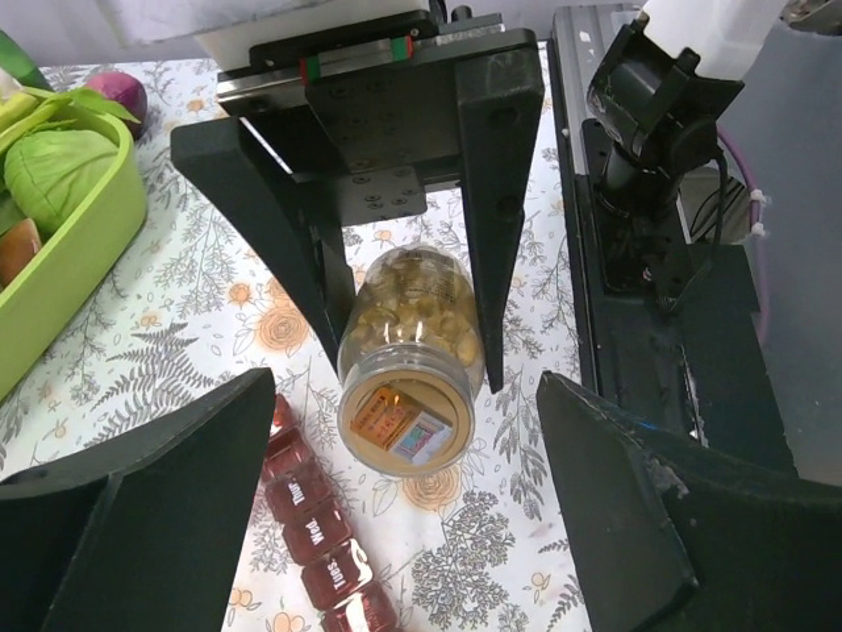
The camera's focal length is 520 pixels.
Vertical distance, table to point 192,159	27 centimeters
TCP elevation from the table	22 centimeters
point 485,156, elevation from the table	26 centimeters
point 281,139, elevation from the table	25 centimeters
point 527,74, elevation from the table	28 centimeters
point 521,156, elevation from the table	26 centimeters
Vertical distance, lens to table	36 centimeters
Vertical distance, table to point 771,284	0 centimeters
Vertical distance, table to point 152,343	0 centimeters
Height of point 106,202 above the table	7 centimeters
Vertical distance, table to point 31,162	9 centimeters
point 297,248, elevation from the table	23 centimeters
